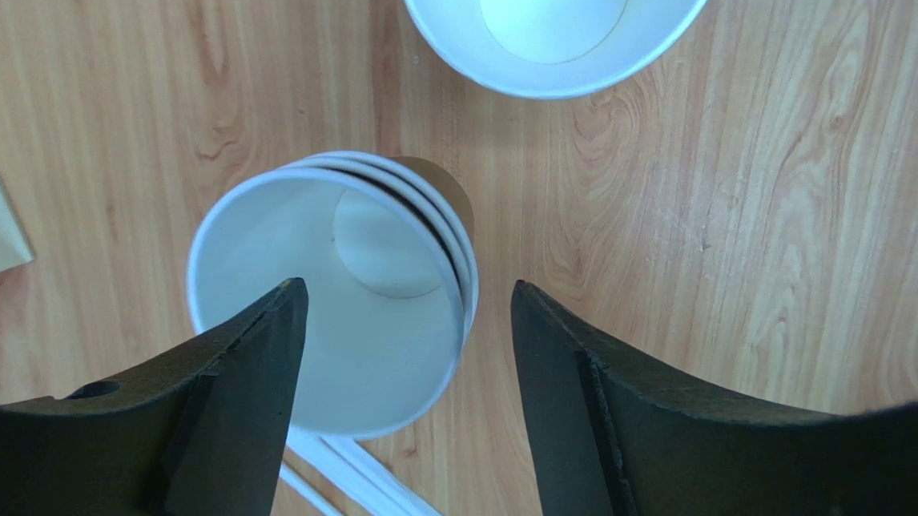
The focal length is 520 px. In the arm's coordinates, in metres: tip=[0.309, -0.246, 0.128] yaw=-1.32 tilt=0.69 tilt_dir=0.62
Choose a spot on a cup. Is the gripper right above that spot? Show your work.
Cup: pixel (545, 14)
Spot straight below the gripper: (479, 217)
Error right in the picture: about 0.026 m
Error up in the picture: about 0.093 m
Picture right, in the arm's axes = (cos(yaw), sin(yaw)) = (cos(-1.32), sin(-1.32)) = (0.248, -0.969)
Picture up, in the arm's axes = (-sin(yaw), cos(yaw)) = (0.969, 0.248)
Move = error right * picture right + error up * picture up = 0.026 * (0.248, -0.969) + 0.093 * (0.969, 0.248) = (0.097, -0.002) m
New position = tip + move = (0.309, -0.246) + (0.097, -0.002) = (0.406, -0.248) m
Length of the move = sqrt(0.097^2 + (-0.002)^2) = 0.097 m
Lined up (within 0.02 m)? 0.097 >= 0.02, so no
